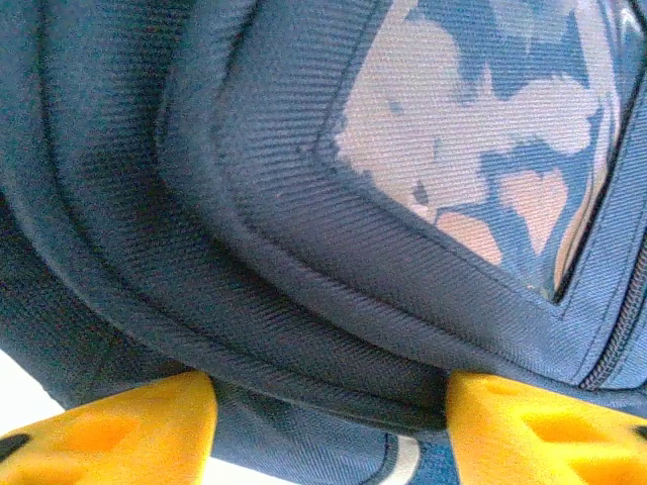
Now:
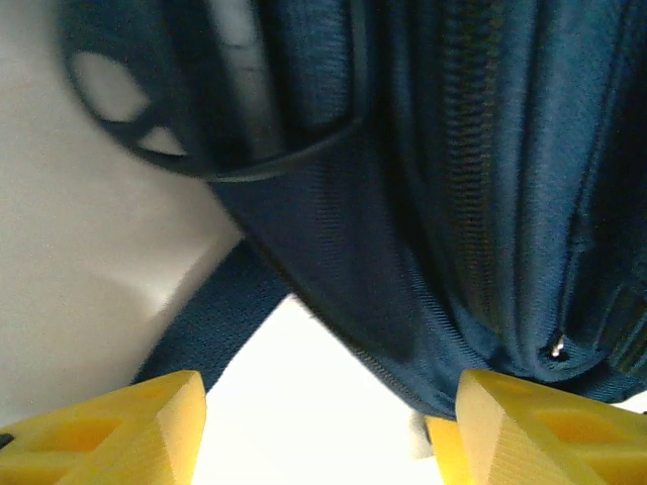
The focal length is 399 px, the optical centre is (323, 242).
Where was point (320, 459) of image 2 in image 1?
out of view
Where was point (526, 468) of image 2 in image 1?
on the gripper
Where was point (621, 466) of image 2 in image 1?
on the gripper
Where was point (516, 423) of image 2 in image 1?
on the gripper
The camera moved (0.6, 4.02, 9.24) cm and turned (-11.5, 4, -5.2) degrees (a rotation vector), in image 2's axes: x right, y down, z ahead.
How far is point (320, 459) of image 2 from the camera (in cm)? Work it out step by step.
In image 1: out of view, so can't triangulate
Estimated depth: about 14.7 cm
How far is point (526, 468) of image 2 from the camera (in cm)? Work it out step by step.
In image 1: it moves with the camera, so can't triangulate
Estimated depth: about 6.3 cm
